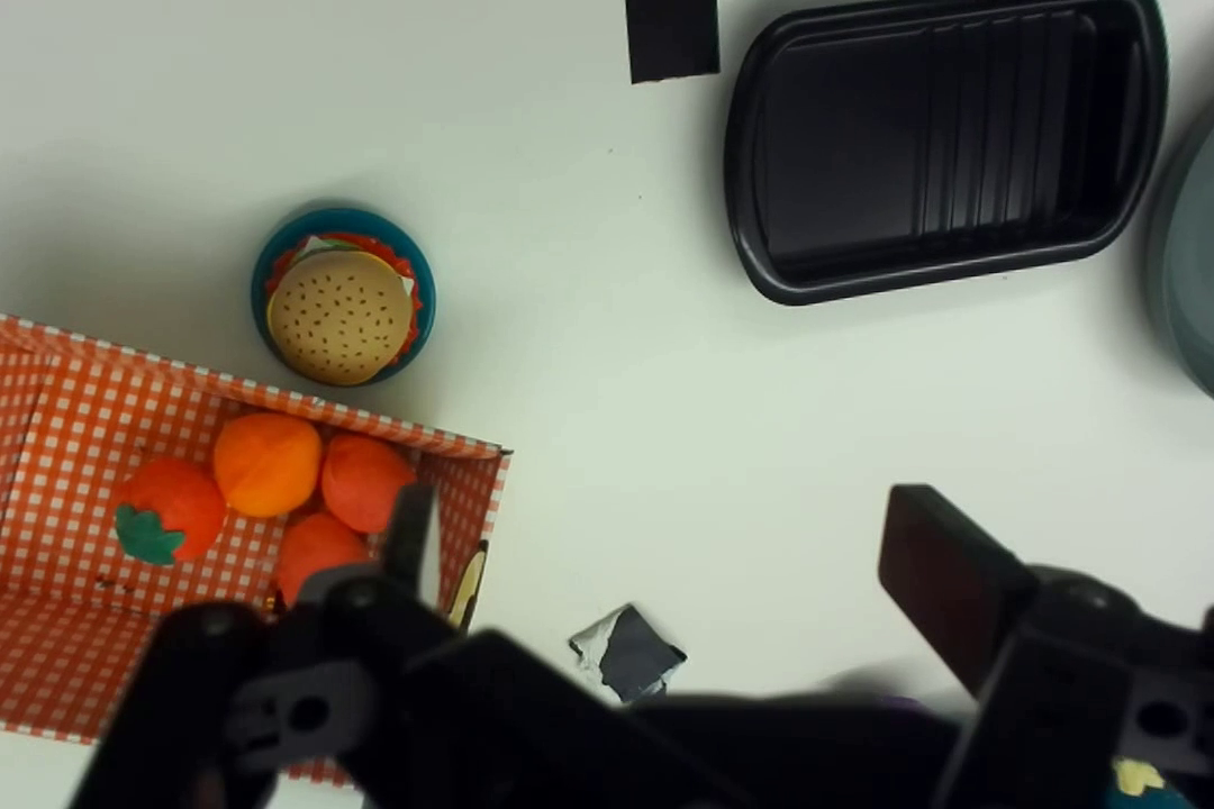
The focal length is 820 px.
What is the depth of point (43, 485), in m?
0.45
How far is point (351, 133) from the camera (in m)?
0.44
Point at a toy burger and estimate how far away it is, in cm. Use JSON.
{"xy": [340, 316], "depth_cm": 39.4}
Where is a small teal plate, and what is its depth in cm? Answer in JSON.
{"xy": [288, 234], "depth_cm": 43.8}
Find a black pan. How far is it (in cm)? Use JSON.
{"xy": [844, 157], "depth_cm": 47.5}
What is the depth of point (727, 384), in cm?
51.8
